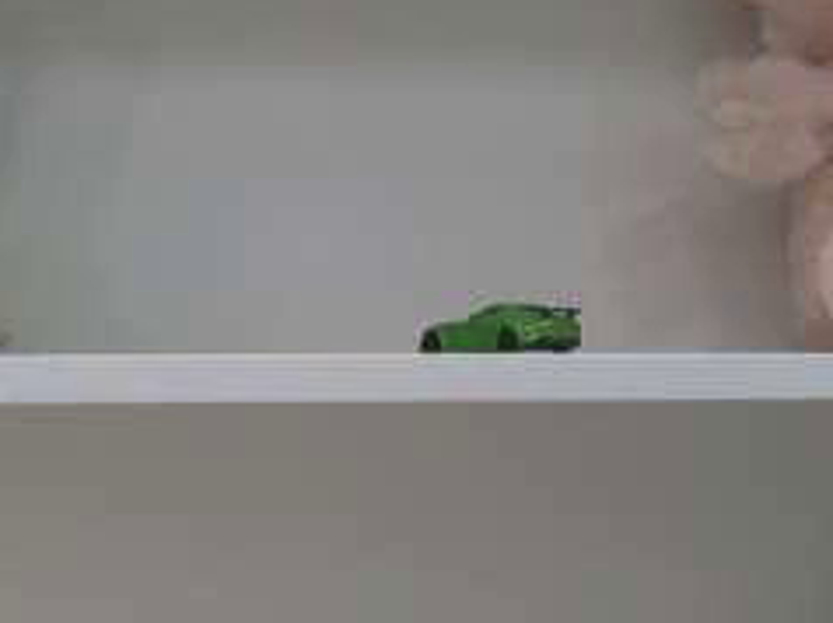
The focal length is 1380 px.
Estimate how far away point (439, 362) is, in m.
0.527
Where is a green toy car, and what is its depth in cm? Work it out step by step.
Pixel: (502, 327)
Edges: (428, 327), (579, 327)
Size in the image = 579 - 428 = 151 px
Physical size ~ 7.4 cm
Depth = focal length * physical size / size in the image = 1380 * 7.4 / 151 = 67.6 cm
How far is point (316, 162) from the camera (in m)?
0.760
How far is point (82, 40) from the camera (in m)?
0.745
